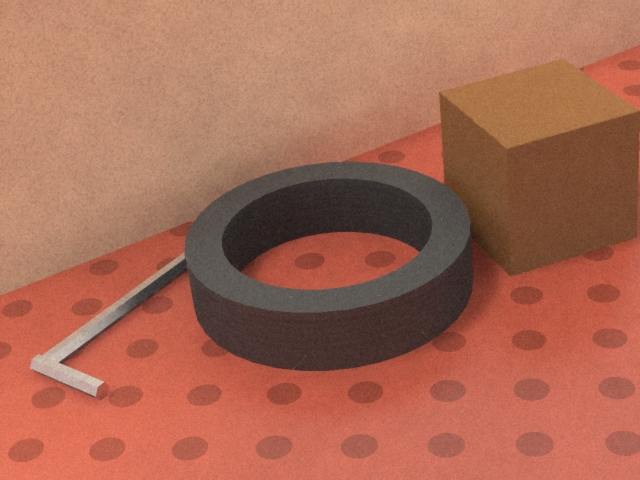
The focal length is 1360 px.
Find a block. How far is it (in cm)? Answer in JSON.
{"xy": [542, 164], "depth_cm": 47.6}
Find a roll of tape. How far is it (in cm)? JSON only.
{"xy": [332, 314], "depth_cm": 44.5}
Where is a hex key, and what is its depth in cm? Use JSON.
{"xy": [98, 327], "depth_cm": 48.5}
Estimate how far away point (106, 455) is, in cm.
43.1
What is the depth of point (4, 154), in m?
0.495
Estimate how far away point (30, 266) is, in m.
0.520
